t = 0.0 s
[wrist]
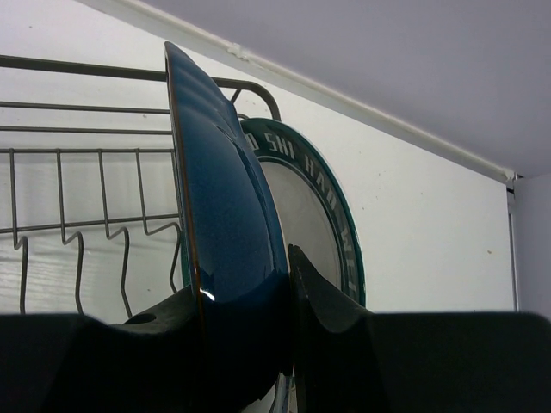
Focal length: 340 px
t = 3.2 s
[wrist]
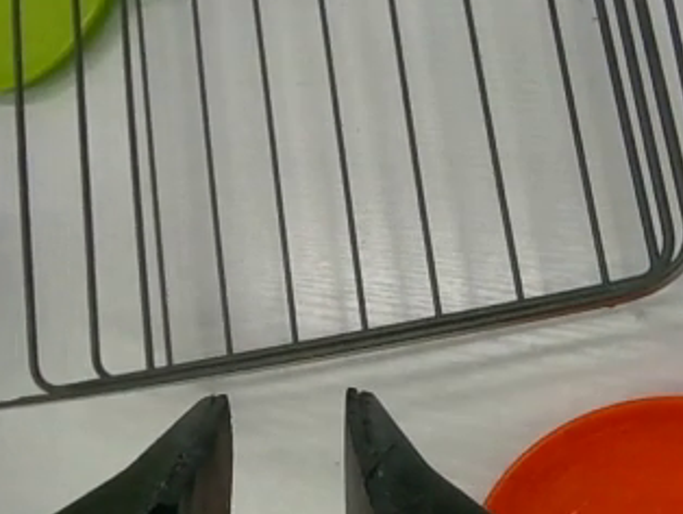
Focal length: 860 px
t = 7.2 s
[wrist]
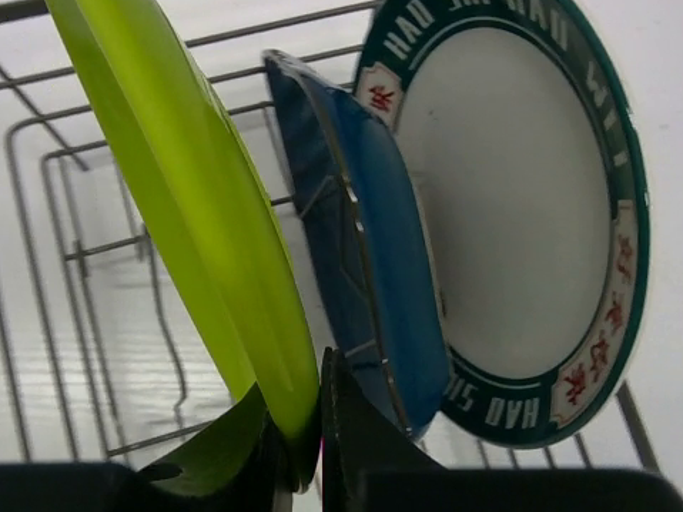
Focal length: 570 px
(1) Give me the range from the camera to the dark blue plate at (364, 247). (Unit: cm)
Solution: 18.5 centimetres
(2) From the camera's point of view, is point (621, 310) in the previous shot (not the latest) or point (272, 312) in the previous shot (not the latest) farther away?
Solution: point (272, 312) in the previous shot (not the latest)
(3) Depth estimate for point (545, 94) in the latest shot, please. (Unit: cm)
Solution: 19.4 centimetres
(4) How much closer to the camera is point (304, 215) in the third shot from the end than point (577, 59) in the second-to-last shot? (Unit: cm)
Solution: 13.0 centimetres
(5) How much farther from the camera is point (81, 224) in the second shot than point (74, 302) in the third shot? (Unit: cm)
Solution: 10.8 centimetres
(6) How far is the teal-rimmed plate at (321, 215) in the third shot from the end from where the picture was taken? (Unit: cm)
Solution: 18.9 centimetres
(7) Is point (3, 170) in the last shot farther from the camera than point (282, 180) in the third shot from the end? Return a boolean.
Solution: true
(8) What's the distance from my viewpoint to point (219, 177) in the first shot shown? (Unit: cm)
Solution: 11.2 centimetres
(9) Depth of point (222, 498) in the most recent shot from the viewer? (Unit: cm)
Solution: 6.4 centimetres
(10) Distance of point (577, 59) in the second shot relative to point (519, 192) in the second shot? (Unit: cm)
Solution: 5.4 centimetres
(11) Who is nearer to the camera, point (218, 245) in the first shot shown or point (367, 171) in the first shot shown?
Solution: point (218, 245) in the first shot shown
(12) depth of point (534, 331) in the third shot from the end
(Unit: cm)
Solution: 3.3 centimetres
